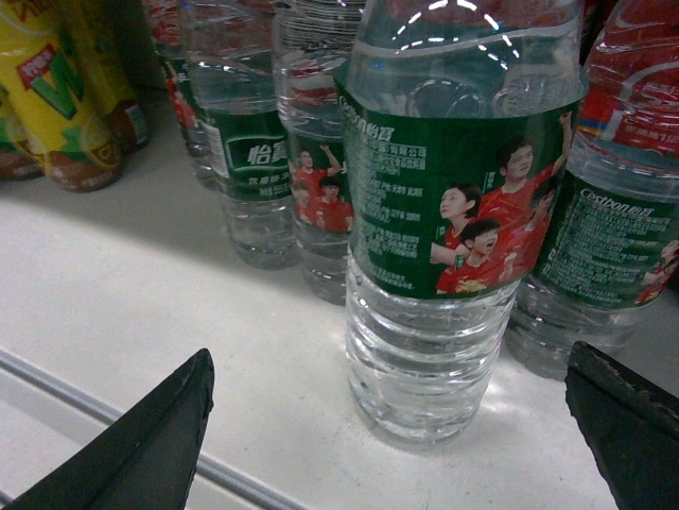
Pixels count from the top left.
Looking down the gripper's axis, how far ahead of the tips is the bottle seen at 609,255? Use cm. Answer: 7.0
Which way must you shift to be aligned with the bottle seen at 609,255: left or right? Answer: right
